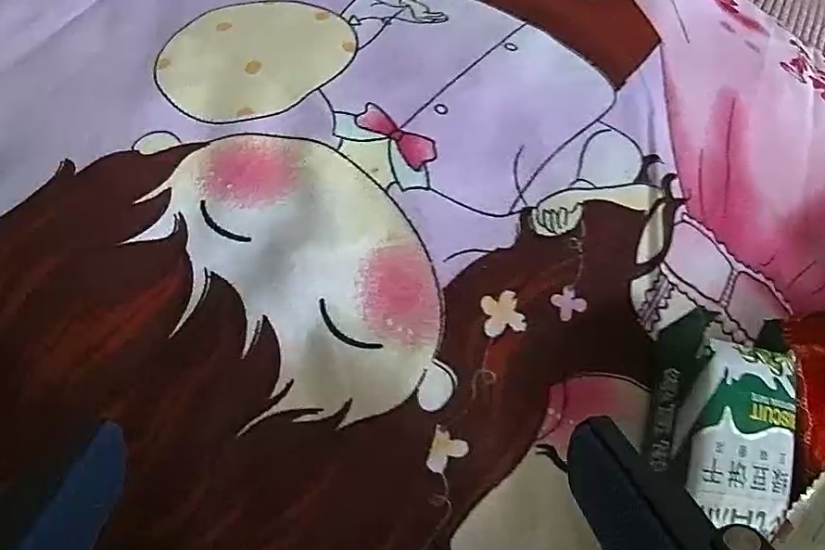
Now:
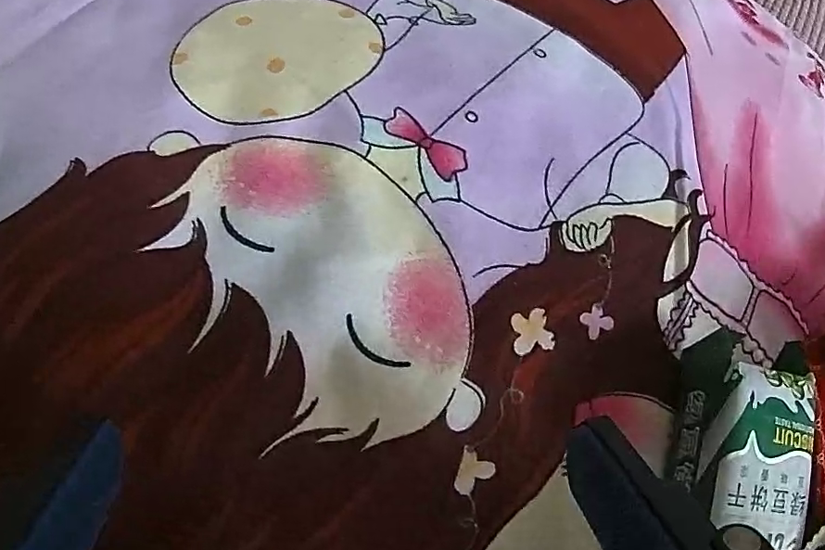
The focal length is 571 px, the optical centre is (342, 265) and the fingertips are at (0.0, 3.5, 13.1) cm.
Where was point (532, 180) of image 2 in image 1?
[502, 168]
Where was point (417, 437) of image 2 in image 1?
[389, 416]
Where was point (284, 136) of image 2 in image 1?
[260, 133]
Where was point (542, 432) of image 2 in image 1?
[515, 412]
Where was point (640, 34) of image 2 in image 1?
[613, 26]
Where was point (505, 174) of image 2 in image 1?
[475, 163]
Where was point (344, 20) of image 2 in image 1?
[319, 23]
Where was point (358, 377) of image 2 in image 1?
[331, 358]
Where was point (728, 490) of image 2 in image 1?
[703, 466]
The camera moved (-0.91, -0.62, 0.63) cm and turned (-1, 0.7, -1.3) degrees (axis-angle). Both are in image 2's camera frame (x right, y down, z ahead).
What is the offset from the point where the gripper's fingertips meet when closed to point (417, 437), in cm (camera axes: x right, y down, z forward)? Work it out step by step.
In image 1: (389, 416)
Lens distortion: small
Without the rotation = (389, 416) rotated by (1, -0.7, 1.3) degrees = (378, 406)
Shift in x = 378 - 417 = -39 px
Pixels from centre = 378 - 342 = 36 px
Depth = (focal length * move right - pixels from centre * move ahead) / shift = (571 * (-0.91) - 36 * 0.63) / (-39) = (-519.61 - 22.68) / (-39) = -542.29 / (-39) = 13.9 cm
Right of the camera: about 1.9 cm
Down from the camera: about 4.4 cm
Offset = (right, down, depth) - fingertips = (1.9, 4.4, 13.9) - (0.0, 3.5, 13.1) = (1.9, 0.9, 0.8) cm
Between the fingers? maybe
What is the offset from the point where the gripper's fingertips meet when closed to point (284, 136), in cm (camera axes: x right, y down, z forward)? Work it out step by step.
In image 1: (260, 133)
Lens distortion: small
Without the rotation = (260, 133) rotated by (1, -0.7, 1.3) degrees = (256, 120)
Shift in x = 256 - 284 = -28 px
Pixels from centre = 256 - 342 = -86 px
Depth = (focal length * move right - pixels from centre * move ahead) / shift = (571 * (-0.91) - (-86) * 0.63) / (-28) = (-519.61 - (-54.18)) / (-28) = -465.43 / (-28) = 16.6 cm
Right of the camera = (x - centre x) * depth / focal length = (284 - 342) * 16.6 / 571 = -1.7 cm
Down from the camera = (y - centre y) * depth / focal length = (136 - 265) * 16.6 / 571 = -3.8 cm
Offset = (right, down, depth) - fingertips = (-1.7, -3.8, 16.6) - (0.0, 3.5, 13.1) = (-1.7, -7.3, 3.5) cm
Between the fingers? no
